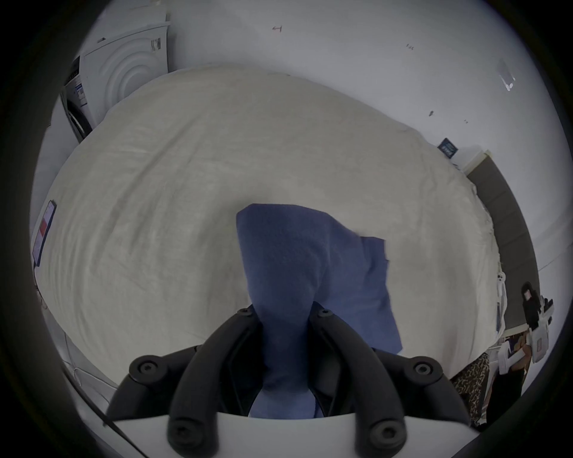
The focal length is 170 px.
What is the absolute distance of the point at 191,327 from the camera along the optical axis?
0.147 m

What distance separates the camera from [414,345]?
0.188 meters

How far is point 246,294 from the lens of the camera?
7.00 inches

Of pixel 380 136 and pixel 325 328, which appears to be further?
pixel 380 136

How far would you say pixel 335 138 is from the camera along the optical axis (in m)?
0.354

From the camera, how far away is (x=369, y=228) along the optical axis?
0.848ft

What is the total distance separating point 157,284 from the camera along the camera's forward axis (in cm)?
15.4

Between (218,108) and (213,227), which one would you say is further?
(218,108)

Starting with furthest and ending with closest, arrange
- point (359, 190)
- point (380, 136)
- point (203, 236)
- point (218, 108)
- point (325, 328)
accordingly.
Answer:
1. point (380, 136)
2. point (218, 108)
3. point (359, 190)
4. point (203, 236)
5. point (325, 328)

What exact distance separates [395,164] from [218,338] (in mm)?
520

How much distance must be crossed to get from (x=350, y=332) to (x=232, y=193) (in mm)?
217

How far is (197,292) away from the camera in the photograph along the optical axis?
0.165 m

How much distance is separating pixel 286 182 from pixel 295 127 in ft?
0.586

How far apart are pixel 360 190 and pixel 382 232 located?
8.6 cm

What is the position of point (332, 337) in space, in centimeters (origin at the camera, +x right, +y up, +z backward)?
(2.1, -5.0, -6.7)

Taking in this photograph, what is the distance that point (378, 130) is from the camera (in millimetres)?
482

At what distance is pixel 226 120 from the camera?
0.299 meters

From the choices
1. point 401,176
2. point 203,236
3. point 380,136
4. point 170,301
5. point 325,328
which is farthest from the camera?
point 380,136

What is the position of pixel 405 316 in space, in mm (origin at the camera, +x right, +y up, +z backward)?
(193, -142, -207)

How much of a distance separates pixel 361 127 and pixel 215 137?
438mm

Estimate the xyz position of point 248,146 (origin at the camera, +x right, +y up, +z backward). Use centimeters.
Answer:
(-6.9, 14.9, -27.4)

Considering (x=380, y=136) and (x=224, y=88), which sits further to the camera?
(x=380, y=136)

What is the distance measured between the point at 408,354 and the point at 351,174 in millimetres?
346
